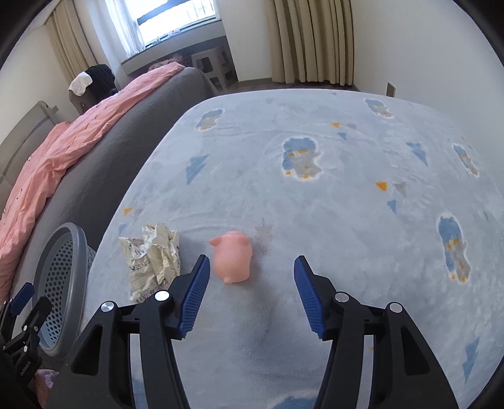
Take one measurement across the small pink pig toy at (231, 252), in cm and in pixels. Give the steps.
Physical size ≈ 4.4 cm
Opposite edges: (229, 231), (236, 283)
Apparent size = √((236 - 229)² + (283 - 231)²) = 52 px
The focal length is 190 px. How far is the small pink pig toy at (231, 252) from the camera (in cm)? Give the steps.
Depth = focal length × physical size / apparent size = 190 × 4.4 / 52 = 16.1 cm
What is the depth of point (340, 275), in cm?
14.8
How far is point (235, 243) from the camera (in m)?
0.156
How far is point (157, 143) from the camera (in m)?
0.595
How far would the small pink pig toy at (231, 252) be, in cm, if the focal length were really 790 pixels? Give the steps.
Depth = focal length × physical size / apparent size = 790 × 4.4 / 52 = 66.8 cm
